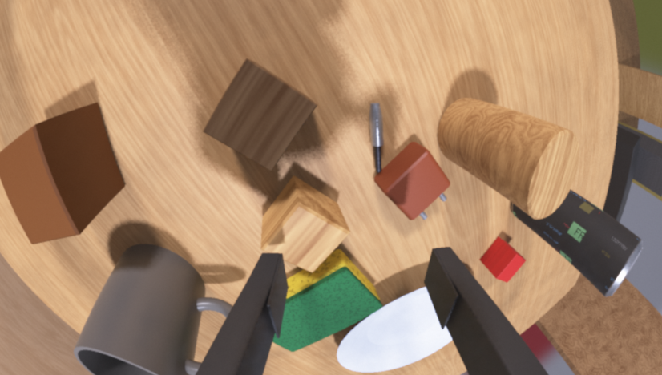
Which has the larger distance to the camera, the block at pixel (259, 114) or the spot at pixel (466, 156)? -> The spot at pixel (466, 156)
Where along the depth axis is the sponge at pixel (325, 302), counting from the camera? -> 17.2 cm
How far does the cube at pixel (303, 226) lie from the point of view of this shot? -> 12.8 cm
